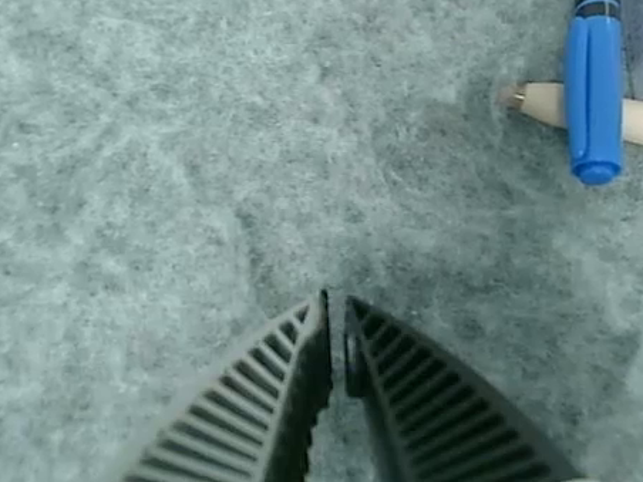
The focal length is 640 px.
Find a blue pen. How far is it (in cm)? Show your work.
Position in the image: (595, 31)
Endpoints: (568, 40), (620, 40)
Span in the image = 620 − 568 = 52 px
Physical span ≈ 1.3 cm
Distance = focal length × physical span / span in the image = 640 × 1.3 / 52 = 16.0 cm
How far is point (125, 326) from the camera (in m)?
0.16
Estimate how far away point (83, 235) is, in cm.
17.1
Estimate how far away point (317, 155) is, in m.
0.17
